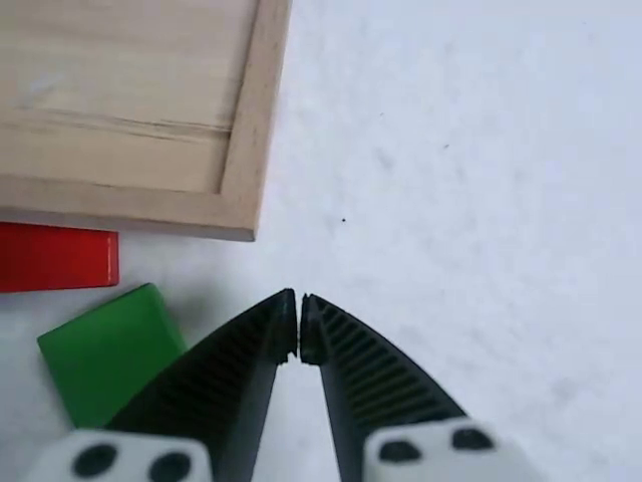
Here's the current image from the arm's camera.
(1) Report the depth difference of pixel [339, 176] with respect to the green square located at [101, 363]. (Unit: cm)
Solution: 3.2 cm
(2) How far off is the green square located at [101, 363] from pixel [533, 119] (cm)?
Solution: 17.7 cm
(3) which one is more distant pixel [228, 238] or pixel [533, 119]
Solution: pixel [533, 119]
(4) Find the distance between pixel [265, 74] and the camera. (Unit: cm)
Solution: 13.9 cm
